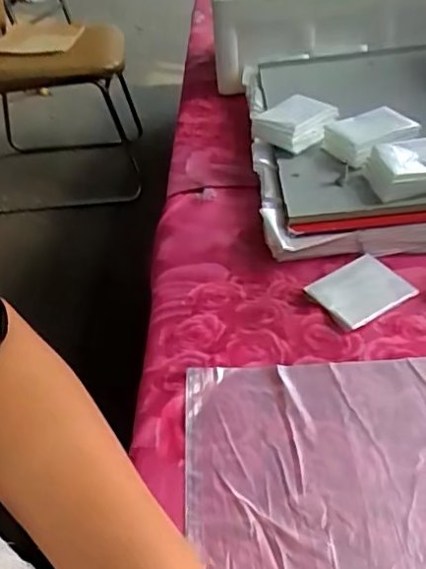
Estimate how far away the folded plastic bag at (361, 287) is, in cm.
53.5
